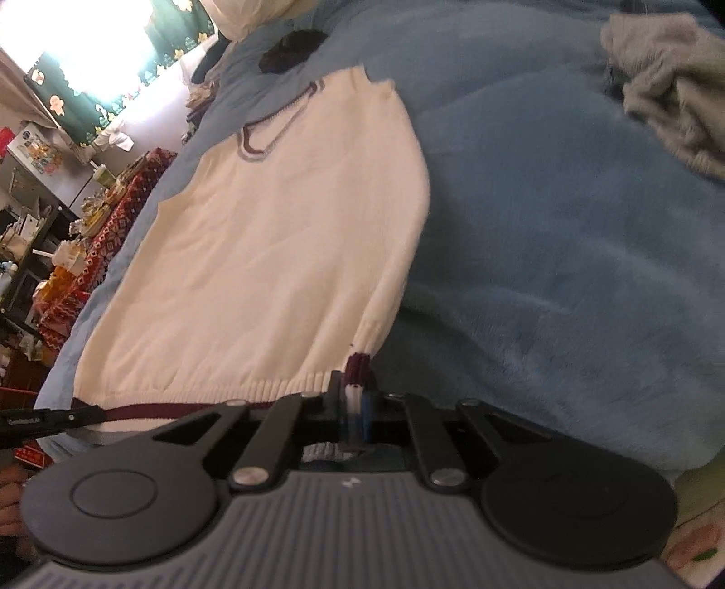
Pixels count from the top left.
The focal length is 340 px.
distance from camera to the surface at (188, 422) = 73 millimeters
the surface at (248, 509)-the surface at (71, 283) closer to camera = the surface at (248, 509)
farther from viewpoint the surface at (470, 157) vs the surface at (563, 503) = the surface at (470, 157)
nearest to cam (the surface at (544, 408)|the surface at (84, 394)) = the surface at (544, 408)
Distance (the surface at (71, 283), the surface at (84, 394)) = 1330 millimeters
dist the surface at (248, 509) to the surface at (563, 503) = 53 millimeters
